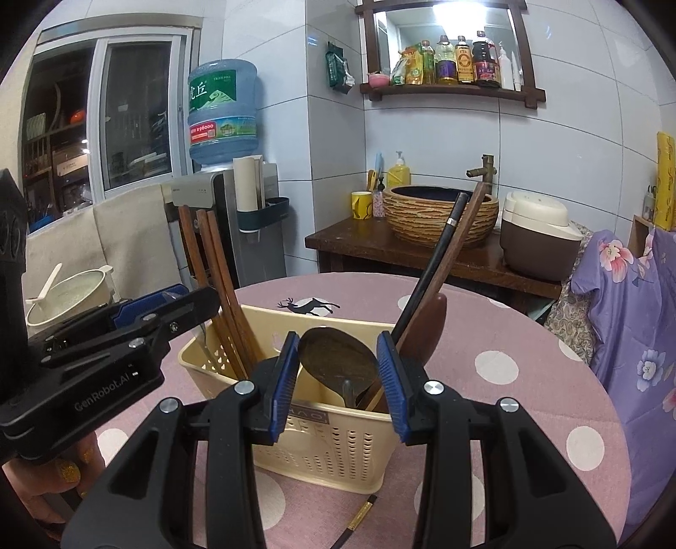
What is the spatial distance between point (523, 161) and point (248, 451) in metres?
1.125

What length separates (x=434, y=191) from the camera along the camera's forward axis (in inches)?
35.37

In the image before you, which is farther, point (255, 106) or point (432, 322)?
point (255, 106)

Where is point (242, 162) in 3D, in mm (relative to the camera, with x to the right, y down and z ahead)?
(-278, -322, 670)

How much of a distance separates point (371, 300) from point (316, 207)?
51.1cm

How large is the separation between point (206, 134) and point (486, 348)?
3.064 ft

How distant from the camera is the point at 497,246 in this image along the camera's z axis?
0.706m

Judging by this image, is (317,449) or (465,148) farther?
(465,148)

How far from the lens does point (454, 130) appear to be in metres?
0.853

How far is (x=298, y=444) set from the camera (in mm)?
143

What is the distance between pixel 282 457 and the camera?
0.573 ft

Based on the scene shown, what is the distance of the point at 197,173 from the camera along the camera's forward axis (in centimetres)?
76.1

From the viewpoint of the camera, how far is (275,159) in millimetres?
879

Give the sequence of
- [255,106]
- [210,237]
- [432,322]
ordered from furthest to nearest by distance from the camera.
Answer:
1. [255,106]
2. [210,237]
3. [432,322]

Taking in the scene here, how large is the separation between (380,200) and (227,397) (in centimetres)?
99.5

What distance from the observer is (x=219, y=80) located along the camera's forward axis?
1.975 feet

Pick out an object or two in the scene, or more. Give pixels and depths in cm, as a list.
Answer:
- dark spoon (336, 359): 11.5 cm
- basket (338, 439): 12.6 cm

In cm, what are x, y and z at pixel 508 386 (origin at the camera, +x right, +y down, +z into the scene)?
(22.3, 14.8, 26.4)
